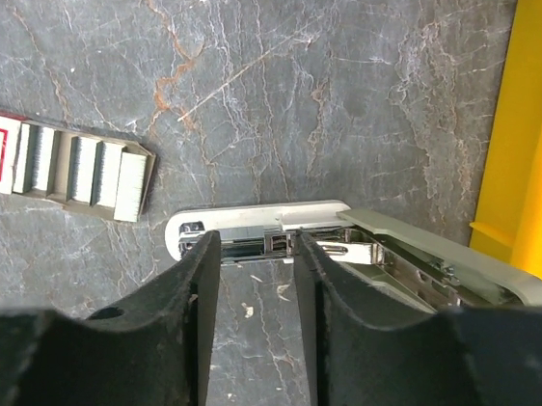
Prompt: How much farther from the viewer is pixel (34, 180) than pixel (181, 345)?
Response: roughly 11.3 centimetres

Prompt: Tell me how far into the scene pixel (178, 75) sits, measured from the camera.
Response: roughly 19.1 centimetres

Prompt: At what distance from the camera does pixel (459, 123) appear?
Response: roughly 21.6 centimetres

